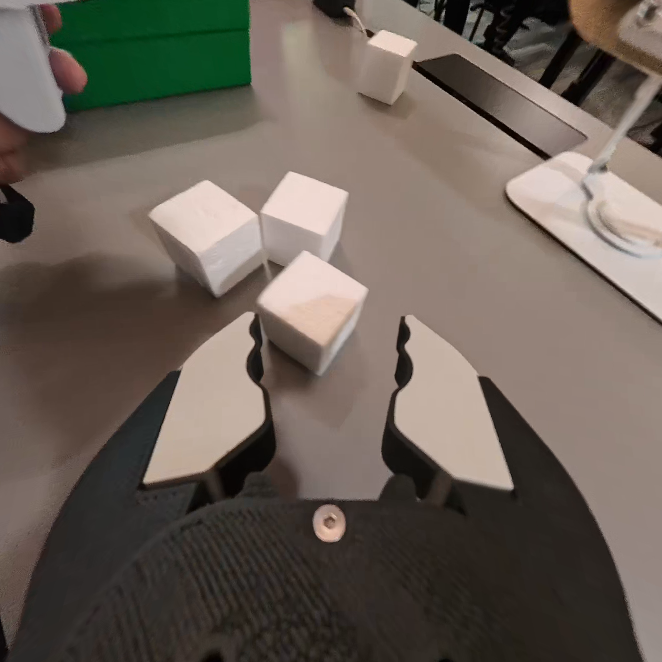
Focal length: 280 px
Give me the difference in range between the point at (319, 81) and the point at (83, 442), the first being farther. Answer in m. Reply in plain English. The front-to-back separation from the point at (83, 442) back to the point at (319, 81) is 0.207 m.
Report the depth value at the point at (626, 247). Answer in m. Reply in plain English. In camera coordinates, the point at (626, 247) has a depth of 0.279 m.
Quick one: depth of the point at (533, 26), in m? Reply in plain English. The camera depth at the point at (533, 26) is 2.615 m.
How far is the point at (129, 285) from where the picture was taken, in m? Reply in plain English. Seen from the camera, the point at (129, 285) lies at a depth of 0.205 m.
In this picture, how far from the camera is the point at (507, 485), in m? Reply in plain English. The z-distance from the camera to the point at (507, 485) is 0.061 m.
Please estimate how far the point at (129, 285) lies from the point at (507, 485). Answer in m. Reply in plain English. The estimated distance from the point at (507, 485) to the point at (129, 285) is 0.246 m.
From the camera, how far is the point at (14, 131), in m? Reply in plain English. Relative to the camera, the point at (14, 131) sits at a depth of 0.146 m.
